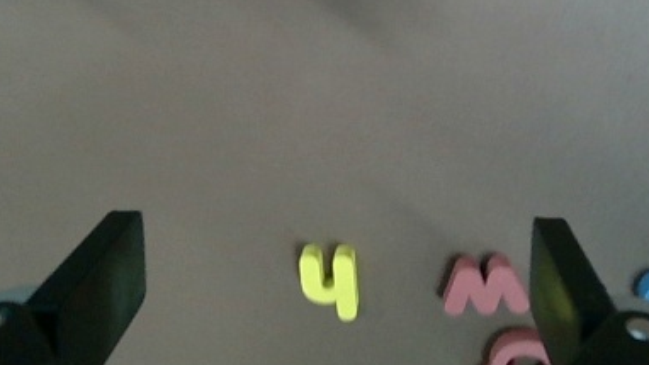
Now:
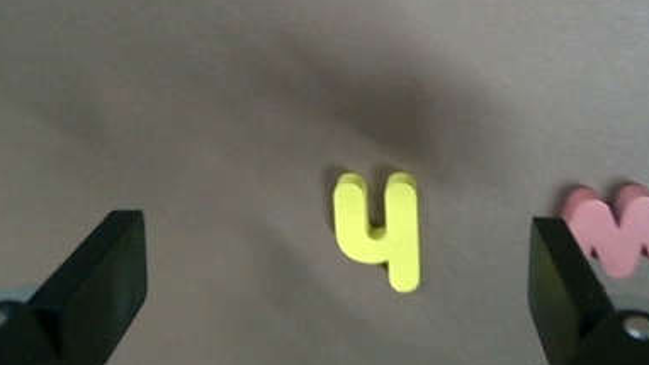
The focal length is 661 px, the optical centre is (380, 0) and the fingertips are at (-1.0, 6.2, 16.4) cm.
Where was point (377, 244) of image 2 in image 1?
[328, 291]
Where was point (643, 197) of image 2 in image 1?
[503, 264]
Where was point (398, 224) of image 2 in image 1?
[342, 279]
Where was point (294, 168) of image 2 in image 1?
[272, 240]
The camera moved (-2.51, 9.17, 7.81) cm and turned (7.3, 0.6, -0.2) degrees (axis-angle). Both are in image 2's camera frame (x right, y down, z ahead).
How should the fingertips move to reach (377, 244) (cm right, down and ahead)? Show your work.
In image 1: (328, 291)
Lens distortion: small
With the camera's turn undone = (328, 291) rotated by (-7.3, -0.6, 0.2) degrees = (316, 398)
Shift in y = 398 - 244 = 154 px
Pixels from centre = 398 - 0 = 398 px
Depth = (focal length * move down - pixels from centre * move ahead) / shift = (661 * 9.17 - 398 * 7.81) / 154 = (6061.37 - 3108.38) / 154 = 2952.99 / 154 = 19.2 cm
Right of the camera = (x - centre x) * depth / focal length = (377 - 380) * 19.2 / 661 = -0.1 cm
Down from the camera = (y - centre y) * depth / focal length = (244 - 0) * 19.2 / 661 = 7.1 cm
Offset = (right, down, depth) - fingertips = (-0.1, 7.1, 19.2) - (-1.0, 6.2, 16.4) = (0.9, 0.9, 2.8) cm
Between the fingers? no
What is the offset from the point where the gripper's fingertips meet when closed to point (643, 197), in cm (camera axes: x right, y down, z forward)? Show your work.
In image 1: (503, 264)
Lens distortion: small
With the camera's turn undone = (503, 264) rotated by (-7.3, -0.6, 0.2) degrees = (502, 367)
Shift in y = 367 - 197 = 170 px
Pixels from centre = 367 - 0 = 367 px
Depth = (focal length * move down - pixels from centre * move ahead) / shift = (661 * 9.17 - 367 * 7.81) / 170 = (6061.37 - 2866.27) / 170 = 3195.1 / 170 = 18.8 cm
Right of the camera = (x - centre x) * depth / focal length = (643 - 380) * 18.8 / 661 = 7.5 cm
Down from the camera = (y - centre y) * depth / focal length = (197 - 0) * 18.8 / 661 = 5.6 cm
Offset = (right, down, depth) - fingertips = (7.5, 5.6, 18.8) - (-1.0, 6.2, 16.4) = (8.5, -0.6, 2.4) cm
Between the fingers? no
